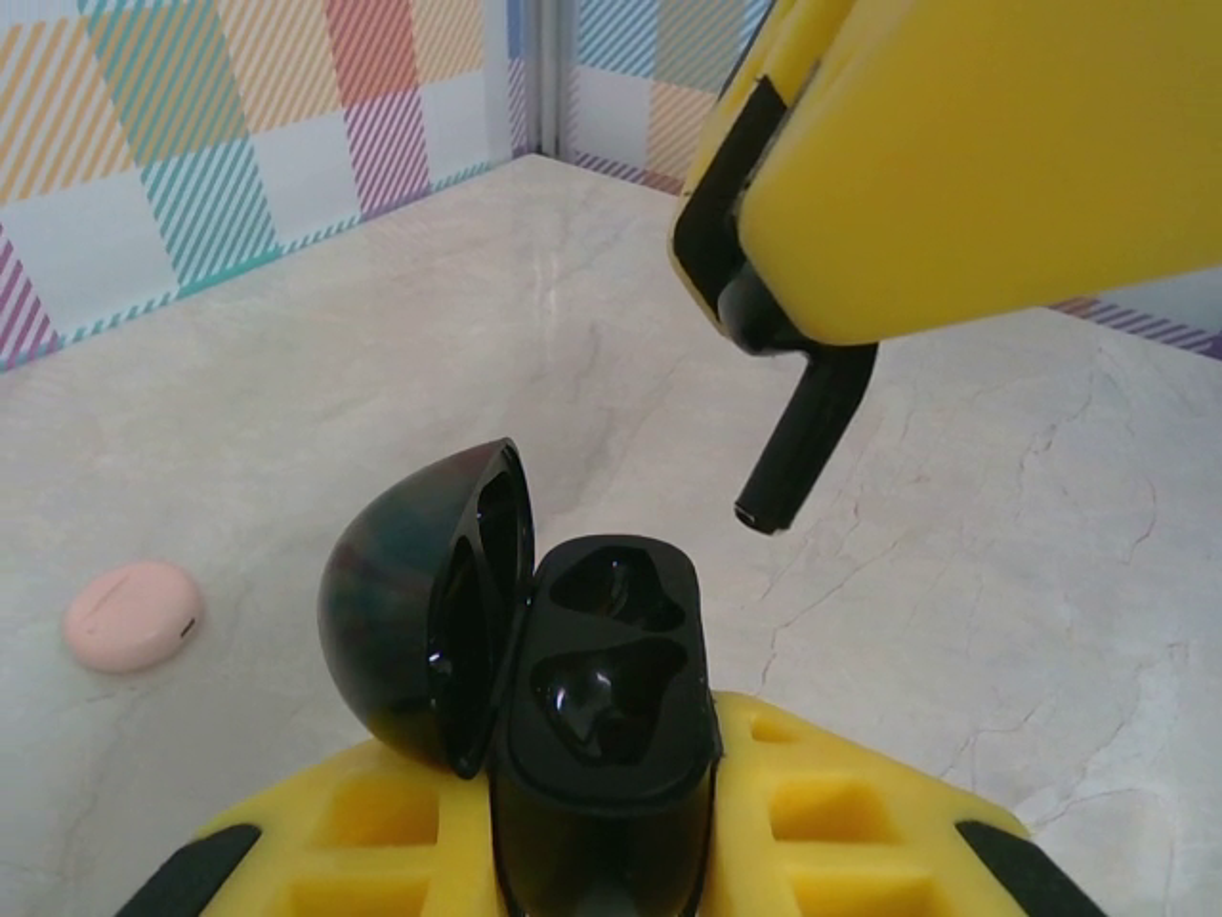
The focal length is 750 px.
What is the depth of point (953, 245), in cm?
5.6
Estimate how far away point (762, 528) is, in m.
0.080
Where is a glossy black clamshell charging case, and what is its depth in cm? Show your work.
Position in the image: (558, 673)
Edges: (402, 482), (703, 869)
Span in pixels = √((703 - 402)² + (869 - 482)²) = 490 px
True span ≈ 4.6 cm
Distance = focal length · true span / span in pixels = 750 · 4.6 / 490 = 7.0 cm
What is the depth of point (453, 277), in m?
0.561
